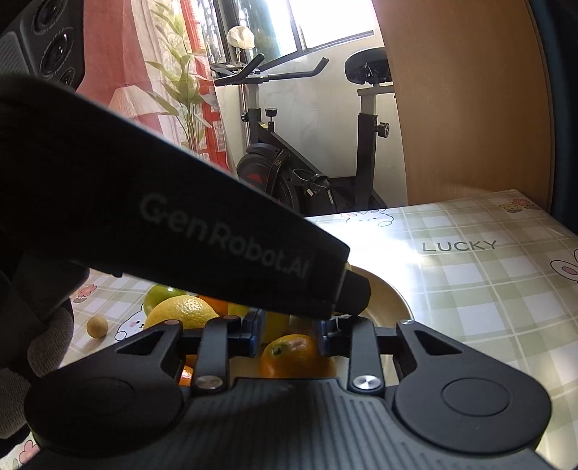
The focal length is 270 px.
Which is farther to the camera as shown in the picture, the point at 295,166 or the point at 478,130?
the point at 295,166

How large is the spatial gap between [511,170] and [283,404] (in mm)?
508

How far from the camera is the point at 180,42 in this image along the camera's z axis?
820 millimetres

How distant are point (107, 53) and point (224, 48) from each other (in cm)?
107.4

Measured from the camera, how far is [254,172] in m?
1.27

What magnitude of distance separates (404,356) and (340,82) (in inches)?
49.59

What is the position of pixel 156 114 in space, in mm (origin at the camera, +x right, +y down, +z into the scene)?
(-448, -427, 776)

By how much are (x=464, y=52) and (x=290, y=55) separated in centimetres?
122.3

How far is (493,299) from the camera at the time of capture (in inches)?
6.61

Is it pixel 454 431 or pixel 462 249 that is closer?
pixel 454 431

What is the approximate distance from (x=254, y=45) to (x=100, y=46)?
1.08 metres

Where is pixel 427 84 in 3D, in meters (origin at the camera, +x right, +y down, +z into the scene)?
(0.248, -0.274, 0.374)

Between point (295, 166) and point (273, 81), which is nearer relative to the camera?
point (295, 166)

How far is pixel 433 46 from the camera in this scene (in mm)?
326

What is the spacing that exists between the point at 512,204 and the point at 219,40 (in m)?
1.83

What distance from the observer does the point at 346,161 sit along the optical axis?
4.162ft

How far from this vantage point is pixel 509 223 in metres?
0.25

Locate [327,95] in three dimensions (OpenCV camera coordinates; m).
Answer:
(0.193, -0.682, 1.143)

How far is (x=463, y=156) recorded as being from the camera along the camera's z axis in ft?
1.29

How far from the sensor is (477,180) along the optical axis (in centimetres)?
39.4

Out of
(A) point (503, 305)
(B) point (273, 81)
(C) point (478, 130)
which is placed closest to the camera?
(A) point (503, 305)

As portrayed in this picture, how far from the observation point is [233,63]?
1125 millimetres

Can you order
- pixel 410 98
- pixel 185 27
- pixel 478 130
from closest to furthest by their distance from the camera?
pixel 478 130 < pixel 410 98 < pixel 185 27
